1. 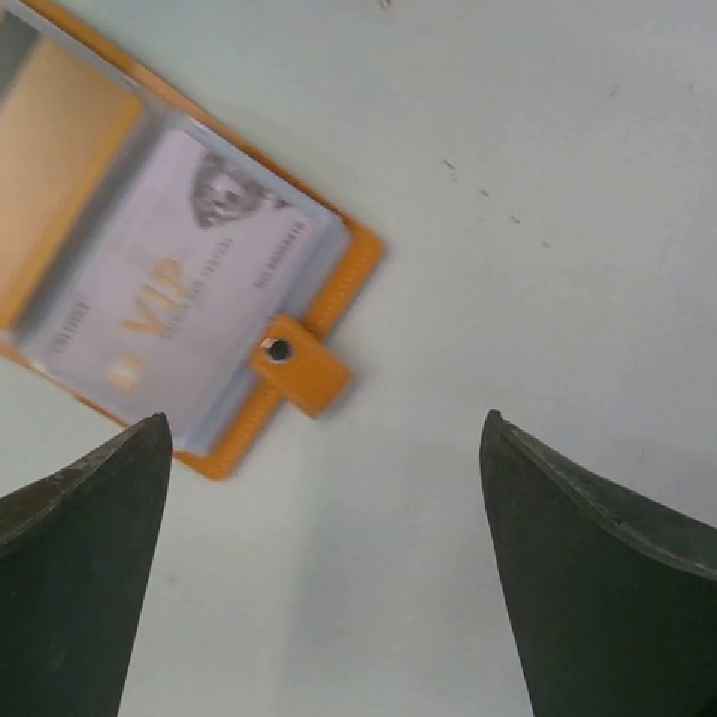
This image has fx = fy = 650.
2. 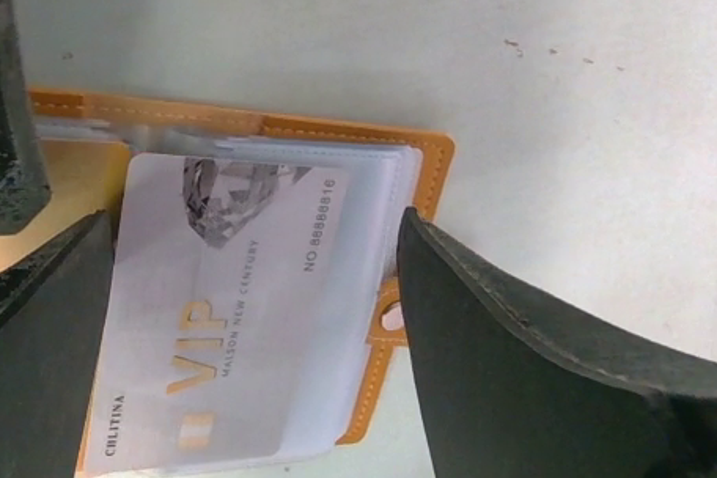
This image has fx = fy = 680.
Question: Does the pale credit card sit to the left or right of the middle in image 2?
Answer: Left

